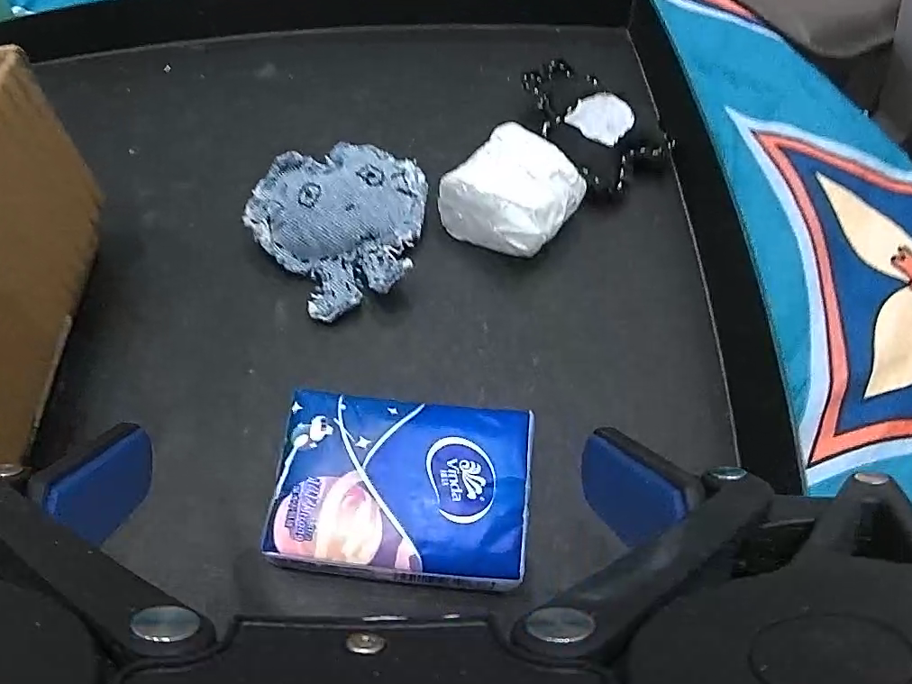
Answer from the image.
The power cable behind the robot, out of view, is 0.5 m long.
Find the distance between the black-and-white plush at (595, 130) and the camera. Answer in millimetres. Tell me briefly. About 248 millimeters.
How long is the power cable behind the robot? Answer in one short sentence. The power cable is 0.5 m long.
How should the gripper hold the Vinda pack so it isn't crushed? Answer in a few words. Gently, by its sides
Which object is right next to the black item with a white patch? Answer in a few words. The crumpled white block
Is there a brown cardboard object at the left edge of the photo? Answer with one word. Yes
